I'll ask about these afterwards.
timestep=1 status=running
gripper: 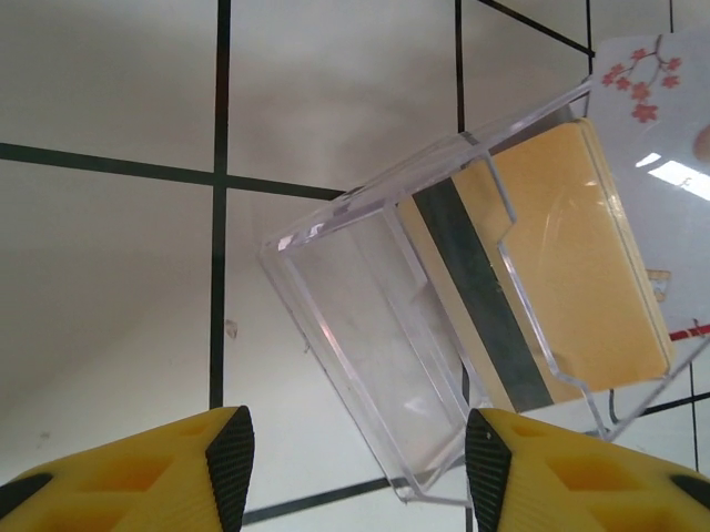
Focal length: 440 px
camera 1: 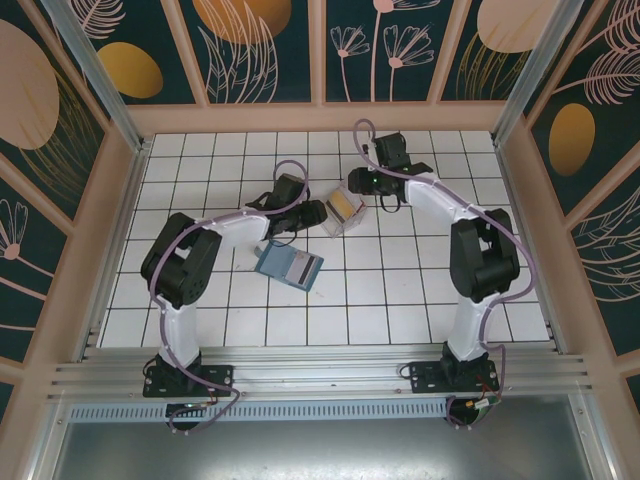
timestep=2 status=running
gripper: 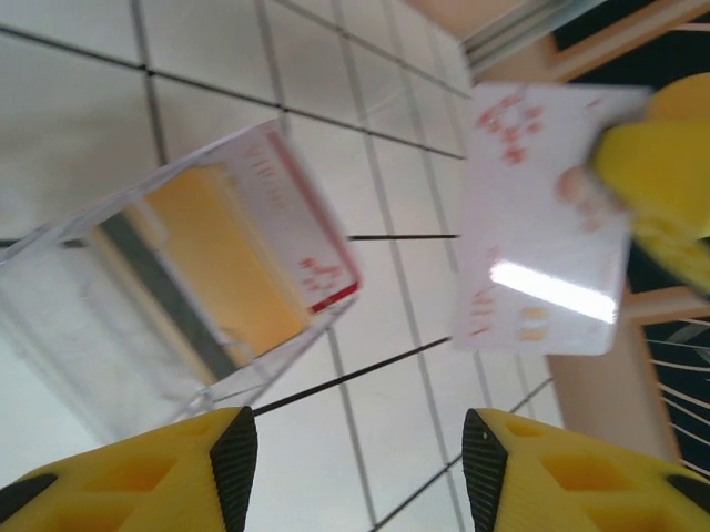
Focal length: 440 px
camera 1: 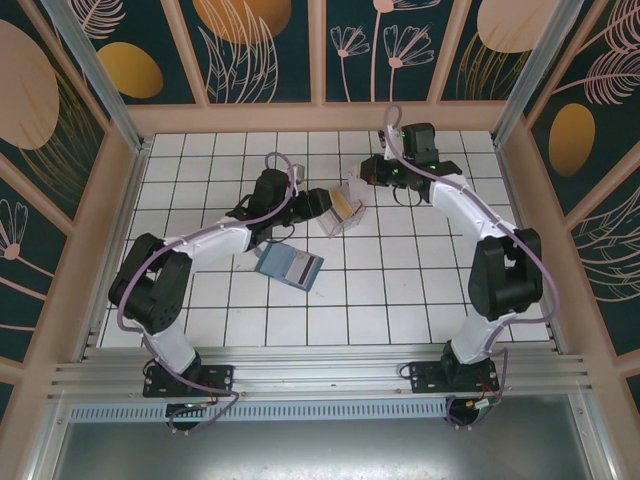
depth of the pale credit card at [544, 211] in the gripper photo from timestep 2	13.9 cm
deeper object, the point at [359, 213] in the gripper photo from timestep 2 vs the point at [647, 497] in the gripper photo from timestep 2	the point at [359, 213] in the gripper photo from timestep 2
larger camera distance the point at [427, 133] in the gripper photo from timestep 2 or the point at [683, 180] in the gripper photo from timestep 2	the point at [427, 133] in the gripper photo from timestep 2
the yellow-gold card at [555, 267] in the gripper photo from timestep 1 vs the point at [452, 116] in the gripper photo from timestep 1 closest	the yellow-gold card at [555, 267] in the gripper photo from timestep 1
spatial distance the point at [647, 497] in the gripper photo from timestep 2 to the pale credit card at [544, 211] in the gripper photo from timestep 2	9.7 cm
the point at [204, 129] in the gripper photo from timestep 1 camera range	12.9 cm
